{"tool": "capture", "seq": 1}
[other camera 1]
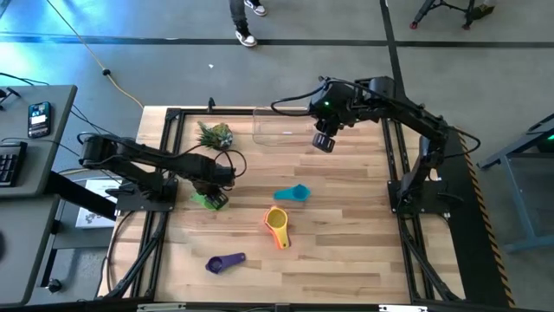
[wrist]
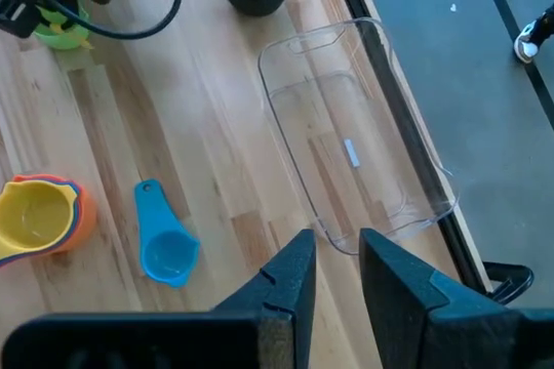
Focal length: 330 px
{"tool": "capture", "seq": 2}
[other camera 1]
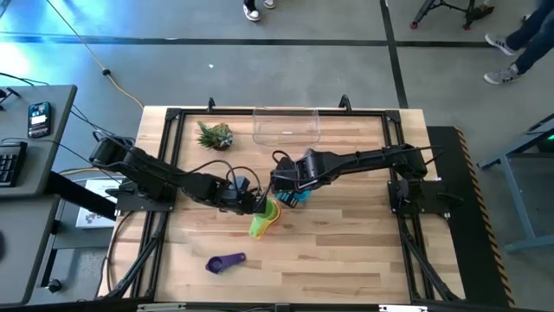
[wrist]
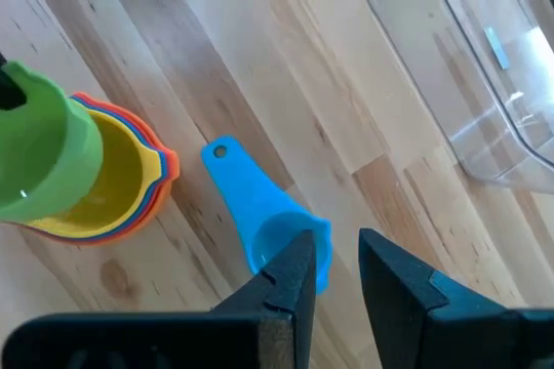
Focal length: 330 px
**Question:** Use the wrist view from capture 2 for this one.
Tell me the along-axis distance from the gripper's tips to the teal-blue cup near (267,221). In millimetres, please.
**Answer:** Estimated 122 millimeters.

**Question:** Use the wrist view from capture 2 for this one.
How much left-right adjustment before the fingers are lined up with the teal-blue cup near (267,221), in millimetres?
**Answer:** Should be 42 millimeters to the left.

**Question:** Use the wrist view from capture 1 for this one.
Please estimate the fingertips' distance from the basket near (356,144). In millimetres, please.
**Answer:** Estimated at 390 millimeters.

